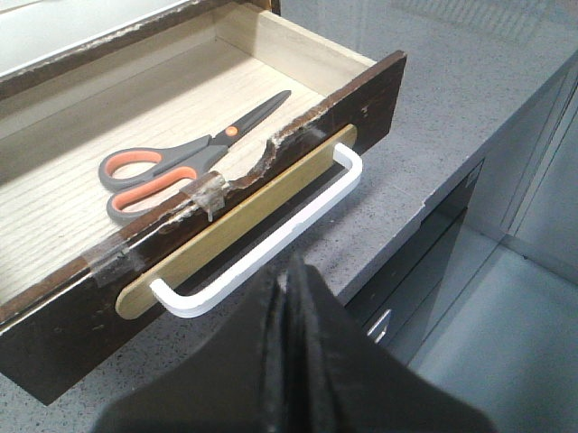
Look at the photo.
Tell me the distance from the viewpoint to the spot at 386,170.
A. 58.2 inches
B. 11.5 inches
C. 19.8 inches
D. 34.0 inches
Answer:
C
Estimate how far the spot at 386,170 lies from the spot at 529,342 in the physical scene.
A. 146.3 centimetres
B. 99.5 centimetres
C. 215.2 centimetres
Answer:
B
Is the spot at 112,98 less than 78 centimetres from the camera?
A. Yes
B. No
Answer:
A
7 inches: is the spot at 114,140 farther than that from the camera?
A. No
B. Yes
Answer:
B
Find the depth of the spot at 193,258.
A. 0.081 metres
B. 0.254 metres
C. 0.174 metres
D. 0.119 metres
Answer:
B
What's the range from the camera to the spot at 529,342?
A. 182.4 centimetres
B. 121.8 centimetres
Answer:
B
